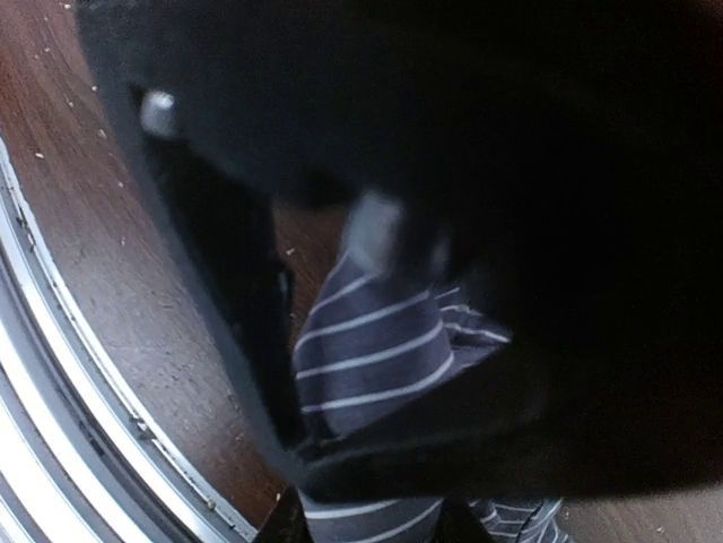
<question>What distance separates the spot at pixel (x=53, y=226) from the camera? [centimeters] Number only.</question>
<answer>10.9</answer>
<question>Checking: how far is the spot at pixel (x=93, y=520) from my camera right now? [centimeters] Number only.</question>
<answer>9.1</answer>
<question>Please report the distance between the lens and the spot at pixel (x=148, y=368). [centimeters] Number only.</question>
<answer>10.9</answer>
<question>Between the spot at pixel (x=93, y=520) and the spot at pixel (x=81, y=255), what's the distance? [centimeters] Number only.</question>
<answer>9.6</answer>
<question>how far the spot at pixel (x=90, y=429) from the spot at pixel (x=61, y=221)
[centimeters] Number only.</question>
<answer>7.9</answer>
